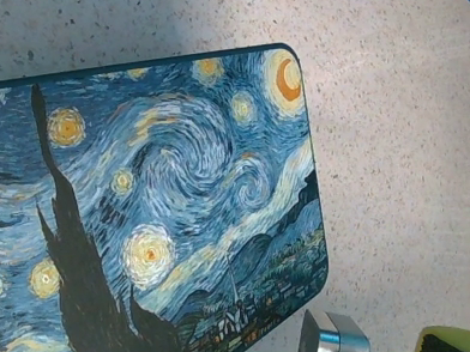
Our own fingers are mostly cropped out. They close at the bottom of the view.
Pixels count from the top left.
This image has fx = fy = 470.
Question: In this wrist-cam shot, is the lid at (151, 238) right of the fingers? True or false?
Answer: false

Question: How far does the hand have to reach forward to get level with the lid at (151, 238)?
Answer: 0.074 m

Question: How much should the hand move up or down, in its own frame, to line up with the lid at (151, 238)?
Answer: 0.024 m down

